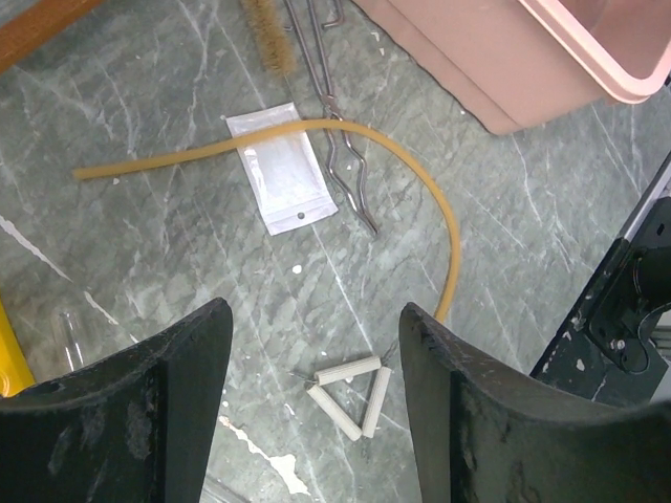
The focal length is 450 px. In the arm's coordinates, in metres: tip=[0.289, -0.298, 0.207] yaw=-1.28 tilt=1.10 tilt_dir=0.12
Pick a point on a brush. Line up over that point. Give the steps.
Brush: pixel (274, 46)
Where the gripper would land: (237, 323)
Error right in the image: about 0.014 m
Error up in the image: about 0.214 m
Image right, in the arm's axes = (cos(yaw), sin(yaw)) = (cos(-1.28), sin(-1.28)) = (0.287, -0.958)
Image up, in the arm's axes = (-sin(yaw), cos(yaw)) = (0.958, 0.287)
Move = error right * image right + error up * image up = 0.014 * (0.287, -0.958) + 0.214 * (0.958, 0.287) = (0.209, 0.048) m
Target = tip + move = (0.289, -0.298) + (0.209, 0.048) = (0.498, -0.250) m
Distance to move = sqrt(0.209^2 + 0.048^2) = 0.214 m
Lined up before moving (within 0.02 m)? 0.214 >= 0.02, so no
